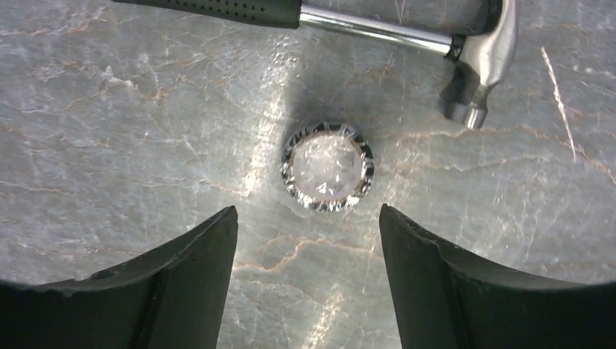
Would the gripper have to move left or right to meet the hammer @ (480, 54)? -> Right.
tcp to the hammer @ (480, 54) along the approach axis, how far
Report lengths in centimeters. -> Approx. 5.9 cm.
